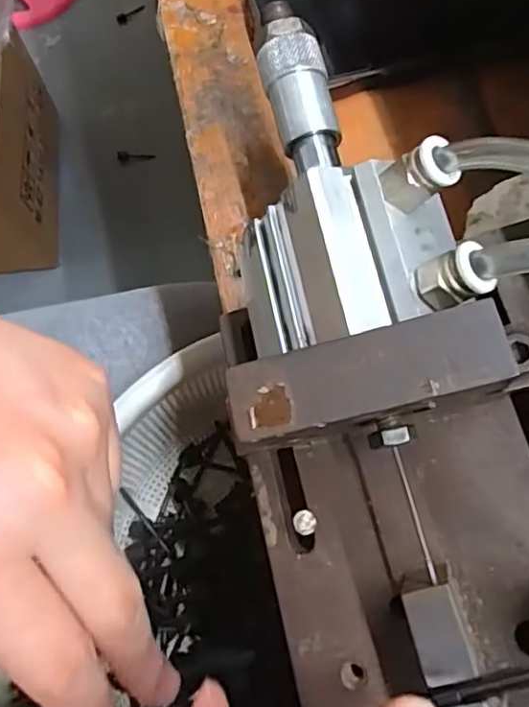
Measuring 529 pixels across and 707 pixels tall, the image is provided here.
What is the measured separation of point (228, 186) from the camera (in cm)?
27.5

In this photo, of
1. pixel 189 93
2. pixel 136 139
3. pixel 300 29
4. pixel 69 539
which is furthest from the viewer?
pixel 136 139

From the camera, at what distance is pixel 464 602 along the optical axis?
0.681ft

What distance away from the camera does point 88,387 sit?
177 mm

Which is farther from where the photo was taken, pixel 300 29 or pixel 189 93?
pixel 189 93

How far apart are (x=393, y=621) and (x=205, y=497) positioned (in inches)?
12.25

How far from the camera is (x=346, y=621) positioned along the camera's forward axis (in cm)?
21.7

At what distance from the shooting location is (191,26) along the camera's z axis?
0.949 feet

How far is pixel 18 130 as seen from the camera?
0.80 meters

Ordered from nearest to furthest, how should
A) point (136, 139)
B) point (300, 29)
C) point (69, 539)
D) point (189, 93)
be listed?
point (69, 539) → point (300, 29) → point (189, 93) → point (136, 139)

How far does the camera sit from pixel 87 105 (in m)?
1.05

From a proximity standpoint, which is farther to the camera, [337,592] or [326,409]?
[337,592]

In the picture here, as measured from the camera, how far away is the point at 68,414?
0.17m

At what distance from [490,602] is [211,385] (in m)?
0.29

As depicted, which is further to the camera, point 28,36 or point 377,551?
point 28,36

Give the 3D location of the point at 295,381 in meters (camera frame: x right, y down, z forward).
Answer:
(0.008, 0.006, 0.159)

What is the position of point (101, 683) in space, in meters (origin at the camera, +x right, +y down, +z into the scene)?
(-0.042, 0.082, 0.176)

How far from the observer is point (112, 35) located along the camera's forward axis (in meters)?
1.10

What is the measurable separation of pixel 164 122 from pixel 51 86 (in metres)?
0.26

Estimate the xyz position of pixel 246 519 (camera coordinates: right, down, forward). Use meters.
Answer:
(-0.014, 0.121, 0.498)

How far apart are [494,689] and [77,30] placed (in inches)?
48.92

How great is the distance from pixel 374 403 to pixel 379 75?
193 mm

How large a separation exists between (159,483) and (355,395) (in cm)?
39.0
